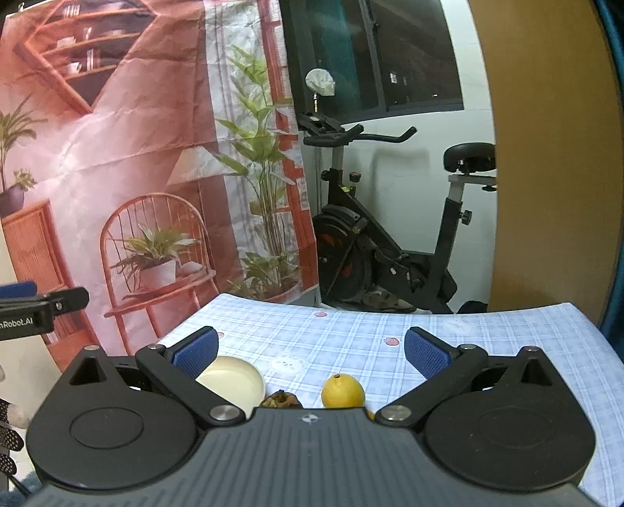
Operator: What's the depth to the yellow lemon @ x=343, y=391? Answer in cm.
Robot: About 33.4 centimeters.
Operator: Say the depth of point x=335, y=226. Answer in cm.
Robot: About 136.6 centimeters.
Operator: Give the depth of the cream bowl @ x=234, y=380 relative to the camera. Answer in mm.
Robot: About 434 millimeters.
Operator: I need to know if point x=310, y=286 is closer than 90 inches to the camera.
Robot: Yes.
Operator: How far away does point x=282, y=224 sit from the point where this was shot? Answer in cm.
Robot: About 125.3 centimeters.
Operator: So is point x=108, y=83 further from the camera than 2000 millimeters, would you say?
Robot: No.
